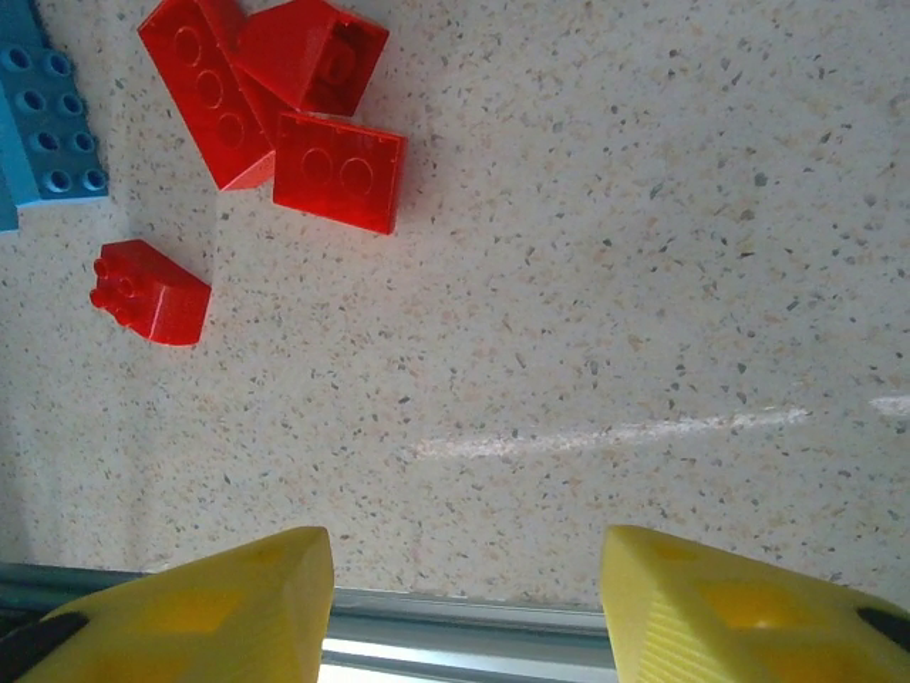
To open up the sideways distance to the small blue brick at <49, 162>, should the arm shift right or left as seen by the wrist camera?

Right

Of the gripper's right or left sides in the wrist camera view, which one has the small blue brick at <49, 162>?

Left

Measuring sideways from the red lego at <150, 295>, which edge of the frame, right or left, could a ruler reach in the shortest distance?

Left

